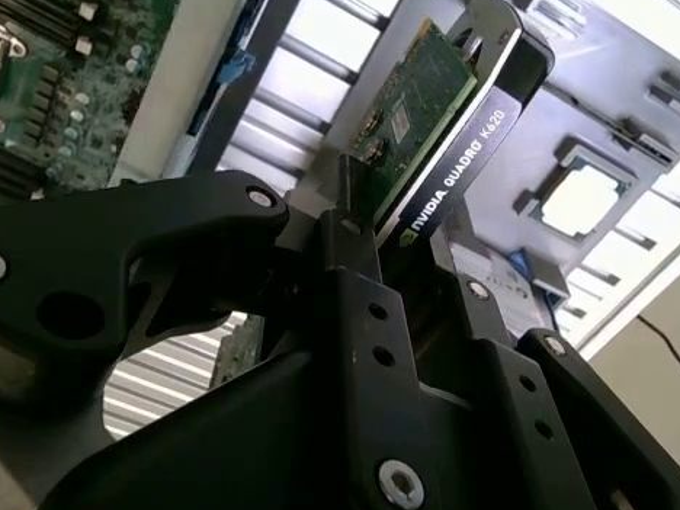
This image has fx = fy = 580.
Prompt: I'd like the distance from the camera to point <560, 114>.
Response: The depth is 36.4 cm.

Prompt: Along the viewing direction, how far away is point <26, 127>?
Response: 36.3 cm from the camera.

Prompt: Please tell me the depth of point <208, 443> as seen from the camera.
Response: I'd say 6.6 cm.

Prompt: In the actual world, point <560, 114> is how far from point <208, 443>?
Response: ~35.6 cm

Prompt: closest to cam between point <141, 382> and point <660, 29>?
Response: Point <660, 29> is in front.

